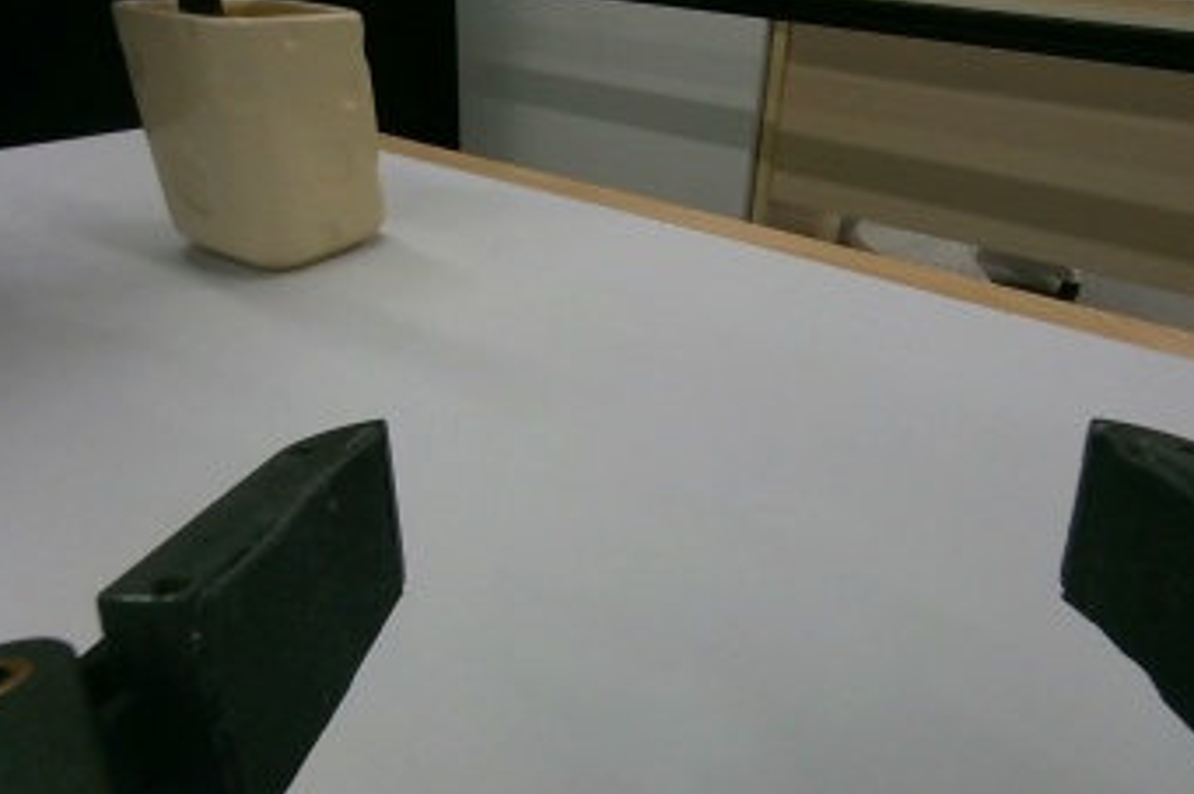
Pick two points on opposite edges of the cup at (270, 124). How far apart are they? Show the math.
Actual size ≈ 10.1 cm
Endpoints: (149, 142), (374, 110)
Size in pixels = √((374 - 149)² + (142 - 110)²) = 227 px
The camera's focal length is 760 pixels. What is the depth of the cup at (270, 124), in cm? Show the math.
Distance from the camera = focal length · actual size / size in pixels = 760 · 10.1 / 227 = 33.8 cm
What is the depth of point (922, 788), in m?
0.160
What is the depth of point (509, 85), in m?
1.674
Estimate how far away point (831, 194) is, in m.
1.485
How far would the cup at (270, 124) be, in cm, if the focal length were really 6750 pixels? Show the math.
Distance from the camera = focal length · actual size / size in pixels = 6750 · 10.1 / 227 = 300.3 cm
